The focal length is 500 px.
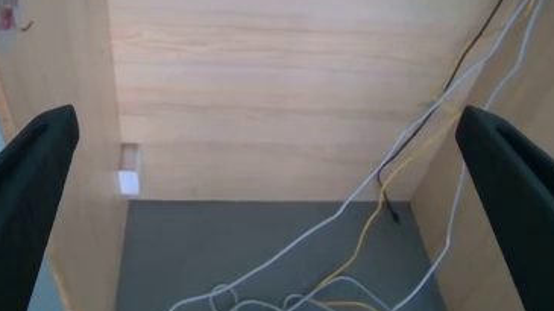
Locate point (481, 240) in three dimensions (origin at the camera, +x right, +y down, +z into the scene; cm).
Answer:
(40.0, 16.8, 103.0)

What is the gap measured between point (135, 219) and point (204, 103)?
13.61 inches

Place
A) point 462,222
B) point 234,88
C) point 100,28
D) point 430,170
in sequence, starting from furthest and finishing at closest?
point 430,170 > point 462,222 > point 234,88 > point 100,28

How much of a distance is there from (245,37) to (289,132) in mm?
272

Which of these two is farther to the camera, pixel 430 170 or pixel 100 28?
pixel 430 170

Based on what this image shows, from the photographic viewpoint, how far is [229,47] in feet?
2.99

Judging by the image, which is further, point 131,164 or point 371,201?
point 371,201

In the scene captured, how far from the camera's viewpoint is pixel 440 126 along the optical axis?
44.25 inches

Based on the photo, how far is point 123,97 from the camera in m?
0.96

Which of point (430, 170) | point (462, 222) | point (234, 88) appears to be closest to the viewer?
point (234, 88)

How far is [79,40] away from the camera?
625 mm

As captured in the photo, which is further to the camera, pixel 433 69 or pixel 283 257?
pixel 283 257

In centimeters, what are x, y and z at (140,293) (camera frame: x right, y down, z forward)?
(-29.3, 29.4, 104.9)

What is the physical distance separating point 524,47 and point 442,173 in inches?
13.86

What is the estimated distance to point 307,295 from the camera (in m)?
1.12

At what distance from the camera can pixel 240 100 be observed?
3.312ft

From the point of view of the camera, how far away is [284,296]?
43.62 inches

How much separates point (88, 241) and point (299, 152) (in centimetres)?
54.5

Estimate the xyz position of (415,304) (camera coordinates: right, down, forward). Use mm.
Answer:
(303, 332, 1156)

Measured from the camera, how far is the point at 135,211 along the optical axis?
1159 millimetres

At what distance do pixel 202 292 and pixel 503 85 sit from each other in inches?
28.55

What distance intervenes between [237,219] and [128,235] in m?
0.26

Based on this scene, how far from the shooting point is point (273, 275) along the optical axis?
113.1 centimetres
